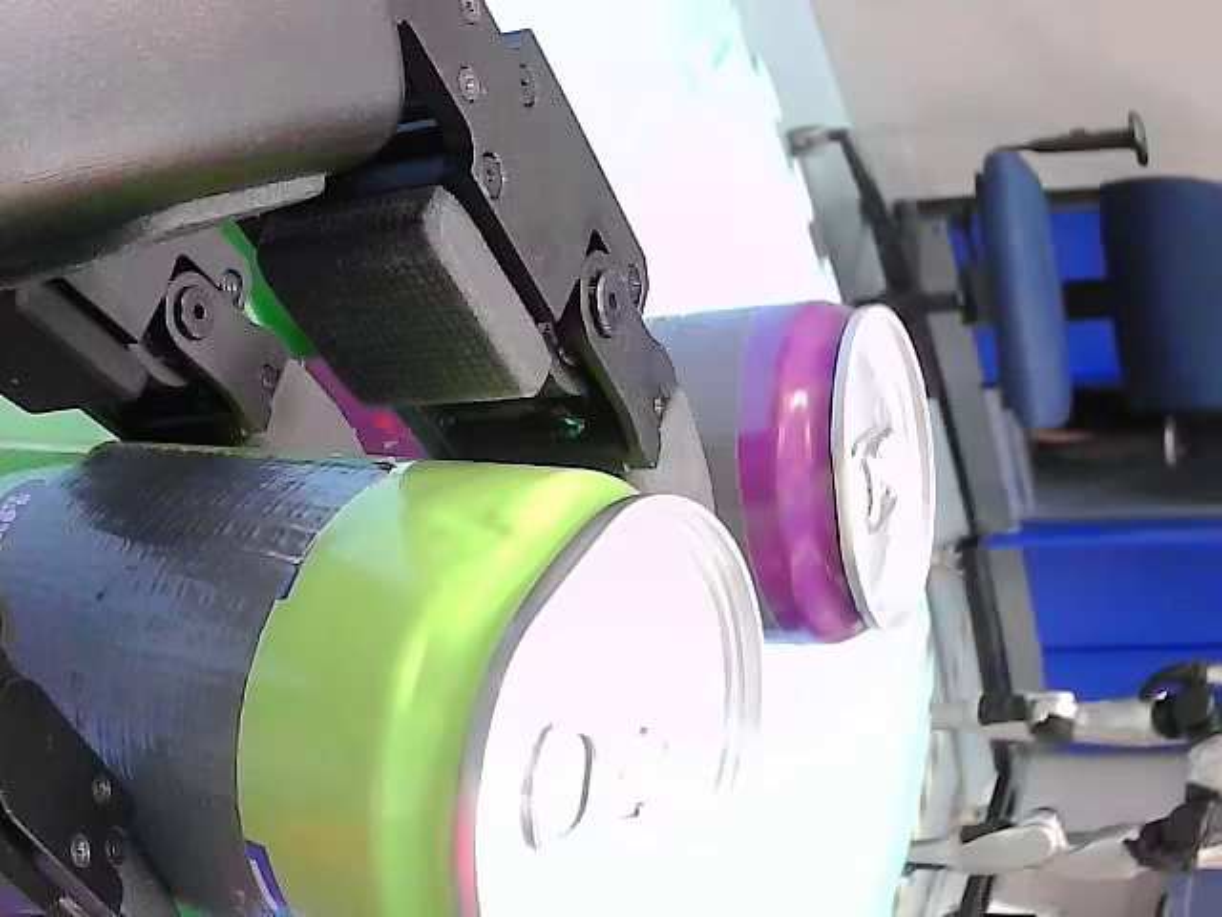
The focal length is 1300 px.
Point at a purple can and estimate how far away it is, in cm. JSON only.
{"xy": [808, 392], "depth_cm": 18.8}
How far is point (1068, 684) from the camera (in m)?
3.296
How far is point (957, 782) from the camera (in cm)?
300.9
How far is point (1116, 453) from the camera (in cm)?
288.2
